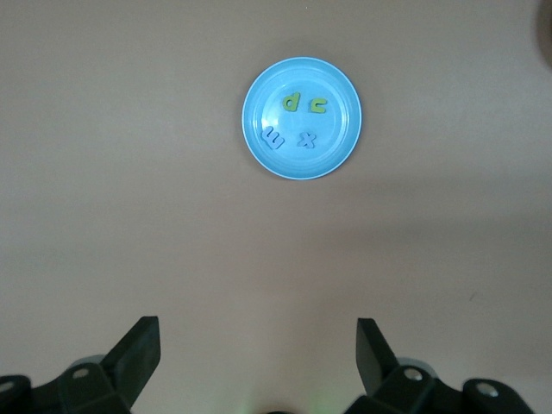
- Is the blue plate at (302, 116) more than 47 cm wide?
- nope
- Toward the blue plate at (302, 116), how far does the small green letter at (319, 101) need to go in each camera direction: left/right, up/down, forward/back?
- left: 2.9 cm, down: 2.5 cm, forward: 0.7 cm
